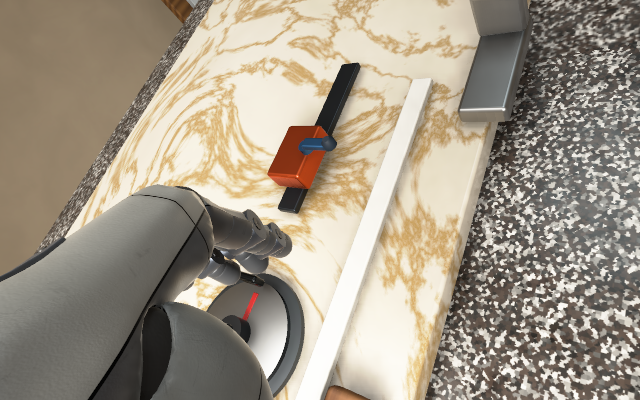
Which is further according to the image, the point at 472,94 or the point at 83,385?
the point at 472,94

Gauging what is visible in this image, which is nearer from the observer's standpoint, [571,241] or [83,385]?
[83,385]

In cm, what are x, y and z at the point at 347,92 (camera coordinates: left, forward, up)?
(-4.4, 65.1, 17.2)

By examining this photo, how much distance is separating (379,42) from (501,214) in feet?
1.216

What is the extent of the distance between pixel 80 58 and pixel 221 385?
2.530 metres

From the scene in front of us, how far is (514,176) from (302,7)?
614 millimetres

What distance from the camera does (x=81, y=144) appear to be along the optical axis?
2195 millimetres

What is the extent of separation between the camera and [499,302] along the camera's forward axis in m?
0.434

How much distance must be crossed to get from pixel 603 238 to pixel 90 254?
47.1 cm

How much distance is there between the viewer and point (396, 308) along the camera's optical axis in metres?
0.446

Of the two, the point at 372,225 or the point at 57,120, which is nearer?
the point at 372,225

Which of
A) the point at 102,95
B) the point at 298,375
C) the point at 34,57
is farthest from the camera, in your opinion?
the point at 102,95

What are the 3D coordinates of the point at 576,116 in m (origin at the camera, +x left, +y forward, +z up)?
(-0.312, 0.493, 0.101)

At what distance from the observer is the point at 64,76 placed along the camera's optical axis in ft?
6.882

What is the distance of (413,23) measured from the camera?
2.194ft

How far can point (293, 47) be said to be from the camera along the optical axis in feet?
2.688

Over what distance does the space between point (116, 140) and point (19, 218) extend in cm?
130.1

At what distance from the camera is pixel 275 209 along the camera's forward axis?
0.617 metres

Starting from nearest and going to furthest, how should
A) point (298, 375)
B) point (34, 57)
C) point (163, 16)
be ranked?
point (298, 375)
point (34, 57)
point (163, 16)

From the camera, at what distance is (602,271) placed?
40.1 cm

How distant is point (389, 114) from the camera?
1.951ft

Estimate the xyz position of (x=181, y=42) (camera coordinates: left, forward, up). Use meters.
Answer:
(0.421, 1.233, 0.479)
